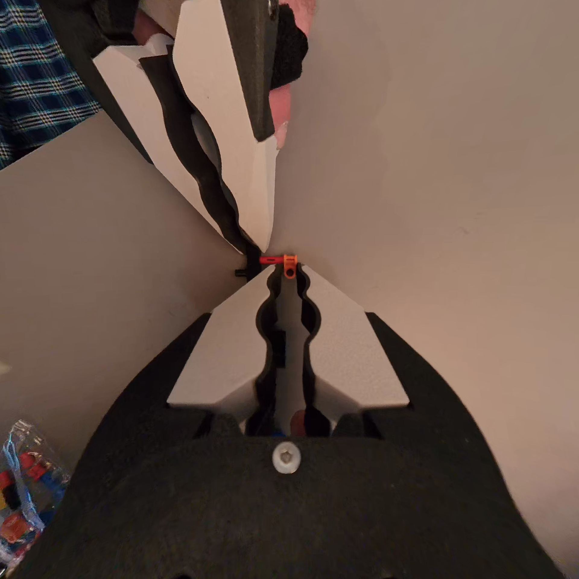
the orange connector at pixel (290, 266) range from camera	15.1 cm
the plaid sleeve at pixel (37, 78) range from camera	20.0 cm
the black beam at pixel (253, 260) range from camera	15.2 cm
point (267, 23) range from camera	7.4 cm
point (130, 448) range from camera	5.4 cm
